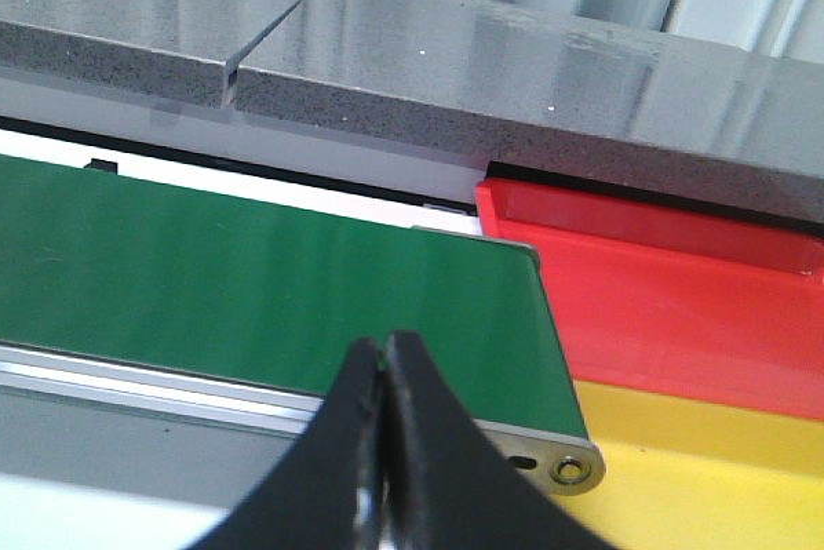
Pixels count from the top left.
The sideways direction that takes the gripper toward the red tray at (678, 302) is right.
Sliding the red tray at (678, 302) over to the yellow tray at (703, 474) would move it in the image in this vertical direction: down.
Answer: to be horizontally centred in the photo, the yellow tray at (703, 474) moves left.
